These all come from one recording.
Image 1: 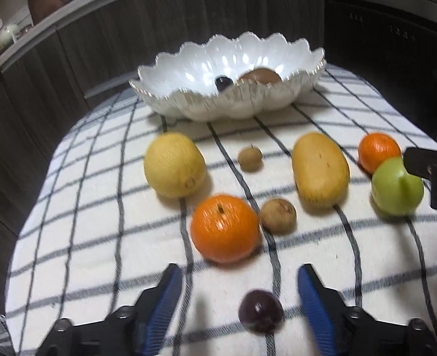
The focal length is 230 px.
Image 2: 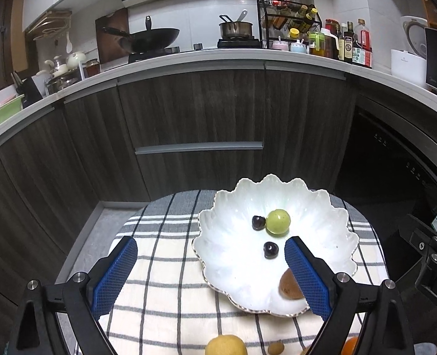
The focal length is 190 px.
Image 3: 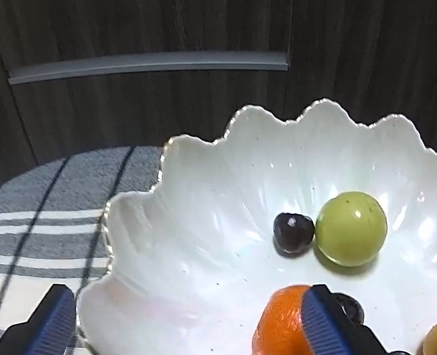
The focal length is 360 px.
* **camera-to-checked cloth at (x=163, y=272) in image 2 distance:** 12.0 inches
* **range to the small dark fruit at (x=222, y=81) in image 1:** 13.0 inches
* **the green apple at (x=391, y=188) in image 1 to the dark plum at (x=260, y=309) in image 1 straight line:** 5.1 inches
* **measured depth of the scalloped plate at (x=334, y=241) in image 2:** 11.7 inches
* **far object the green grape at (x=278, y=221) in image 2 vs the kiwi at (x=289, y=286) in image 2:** The green grape
